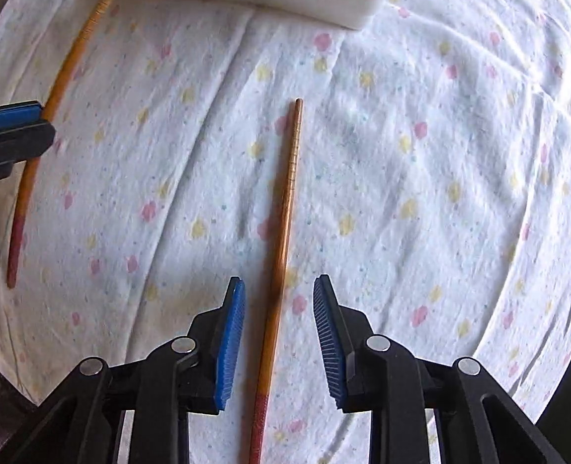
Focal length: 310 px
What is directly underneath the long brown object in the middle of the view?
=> a pale, spotted cloth
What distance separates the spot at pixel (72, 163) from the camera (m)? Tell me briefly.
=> It's about 0.147 m away.
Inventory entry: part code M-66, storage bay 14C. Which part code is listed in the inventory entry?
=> M-66
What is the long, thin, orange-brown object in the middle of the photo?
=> It looks like a thin wooden stick.
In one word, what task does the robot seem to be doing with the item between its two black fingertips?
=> Grasping
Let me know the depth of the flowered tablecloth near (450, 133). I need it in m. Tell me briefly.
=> 0.133 m from the camera.
